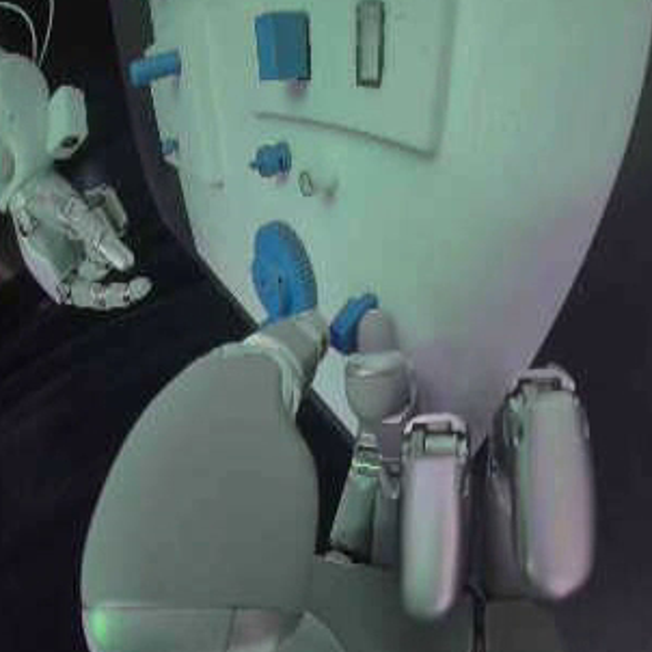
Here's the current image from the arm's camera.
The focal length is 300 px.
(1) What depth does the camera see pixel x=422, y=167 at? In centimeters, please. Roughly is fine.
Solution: 11 cm.
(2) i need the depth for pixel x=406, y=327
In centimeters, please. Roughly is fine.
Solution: 16 cm.
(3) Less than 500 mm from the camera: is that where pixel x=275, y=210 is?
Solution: Yes.
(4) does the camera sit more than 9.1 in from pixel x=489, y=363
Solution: No.
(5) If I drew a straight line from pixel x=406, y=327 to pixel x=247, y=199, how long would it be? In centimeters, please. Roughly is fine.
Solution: 16 cm.
